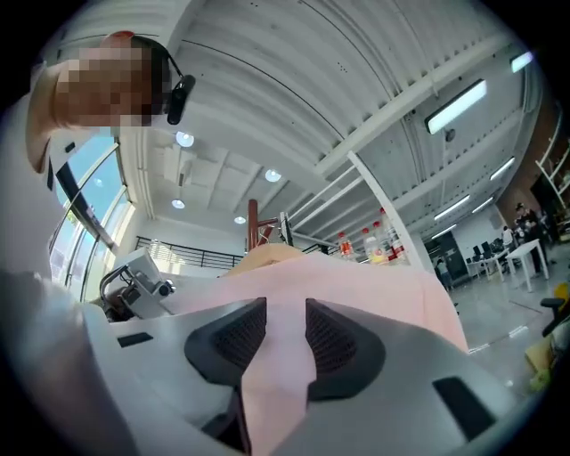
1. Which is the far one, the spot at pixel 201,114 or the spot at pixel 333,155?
My answer is the spot at pixel 333,155.
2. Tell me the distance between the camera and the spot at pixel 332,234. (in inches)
Roughly 40.5 inches.
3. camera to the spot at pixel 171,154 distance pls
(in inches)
Looks like 111.5 inches.
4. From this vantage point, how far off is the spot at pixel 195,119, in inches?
Roughly 30.5 inches from the viewpoint.
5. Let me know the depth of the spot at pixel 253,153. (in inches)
The camera is 44.6 inches from the spot at pixel 253,153.
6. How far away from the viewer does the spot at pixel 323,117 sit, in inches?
42.7 inches, roughly.
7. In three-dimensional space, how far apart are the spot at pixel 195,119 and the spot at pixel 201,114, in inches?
I get 2.8 inches.
